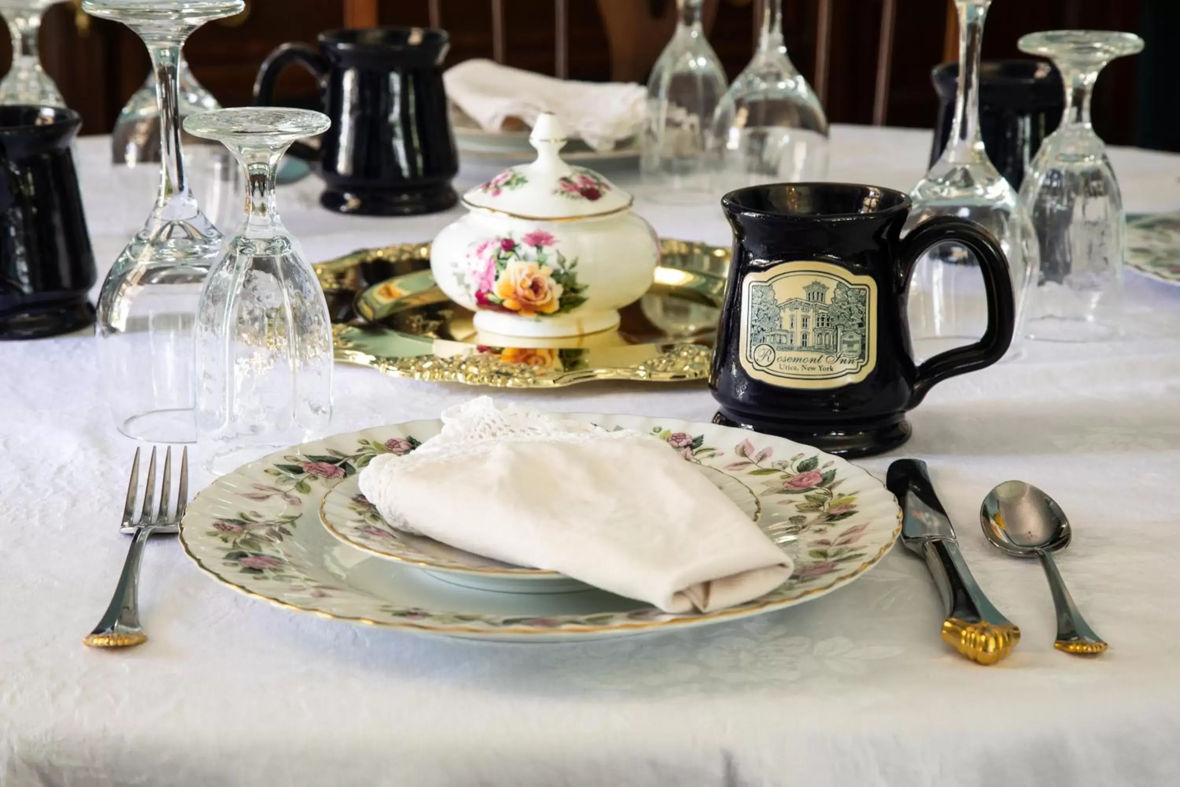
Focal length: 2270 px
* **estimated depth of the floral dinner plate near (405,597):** 80.4 cm.
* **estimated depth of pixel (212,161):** 137.1 cm.
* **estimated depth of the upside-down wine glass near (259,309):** 96.9 cm.
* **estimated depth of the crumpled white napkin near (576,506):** 80.9 cm.
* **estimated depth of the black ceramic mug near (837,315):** 94.9 cm.
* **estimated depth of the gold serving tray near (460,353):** 108.7 cm.
